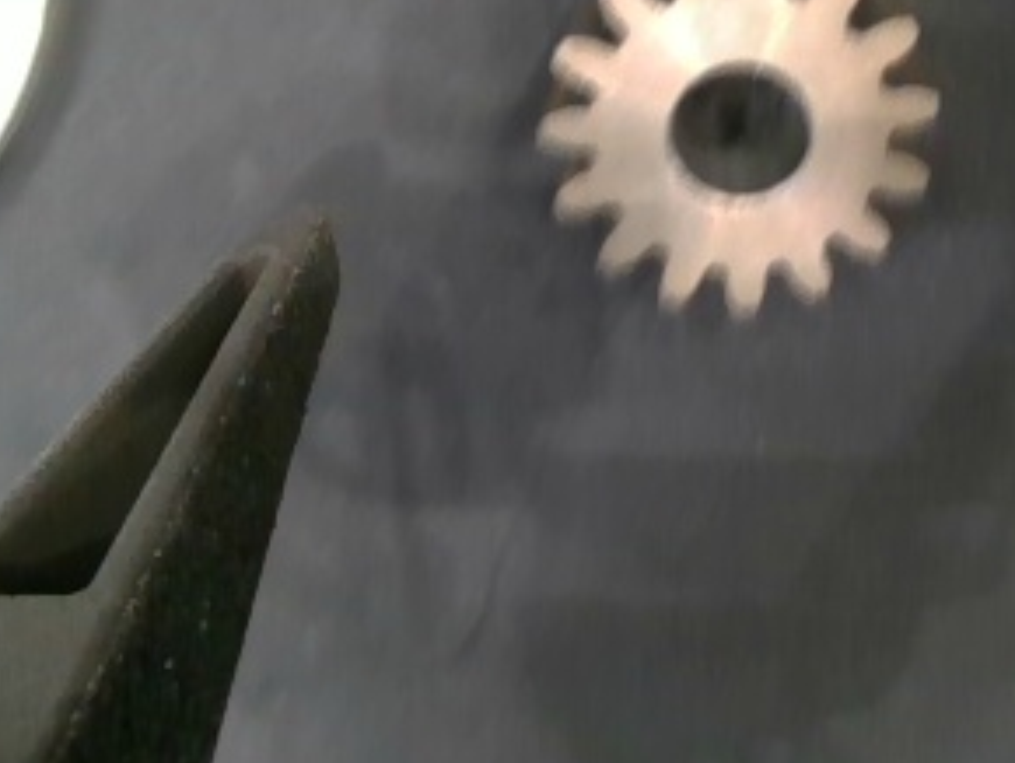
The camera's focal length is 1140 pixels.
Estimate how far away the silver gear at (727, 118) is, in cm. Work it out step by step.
Actual span ≈ 3.5 cm
Edges: (584, 97), (892, 144)
Apparent span = √((892 − 584)² + (144 − 97)²) = 312 px
Depth = focal length × actual span / apparent span = 1140 × 3.5 / 312 = 12.8 cm
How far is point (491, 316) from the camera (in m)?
0.16
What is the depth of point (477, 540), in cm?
17.6
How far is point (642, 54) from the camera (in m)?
0.12
